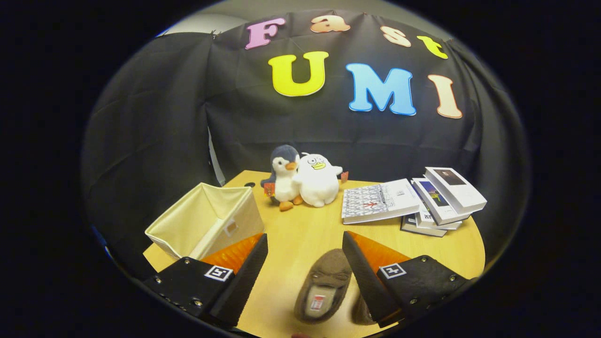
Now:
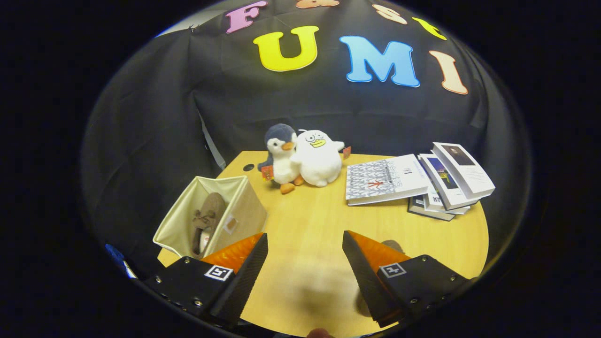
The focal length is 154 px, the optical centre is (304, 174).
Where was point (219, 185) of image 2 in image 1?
[222, 194]
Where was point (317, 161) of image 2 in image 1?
[317, 183]
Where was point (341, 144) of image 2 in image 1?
[339, 169]
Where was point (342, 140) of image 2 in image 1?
[341, 165]
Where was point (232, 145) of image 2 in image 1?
[235, 162]
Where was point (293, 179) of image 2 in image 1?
[292, 198]
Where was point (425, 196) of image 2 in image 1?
[417, 214]
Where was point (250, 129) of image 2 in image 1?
[255, 150]
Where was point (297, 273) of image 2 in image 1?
[290, 284]
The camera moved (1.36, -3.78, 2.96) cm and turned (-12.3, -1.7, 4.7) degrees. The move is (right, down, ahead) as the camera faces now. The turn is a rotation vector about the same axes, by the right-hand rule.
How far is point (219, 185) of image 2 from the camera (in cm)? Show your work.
Same point in image 1: (222, 194)
Lens distortion: too large to triangulate
Estimated depth ≈ 36.2 cm
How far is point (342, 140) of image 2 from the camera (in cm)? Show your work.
Same point in image 1: (341, 165)
Lens distortion: too large to triangulate
Estimated depth ≈ 73.9 cm
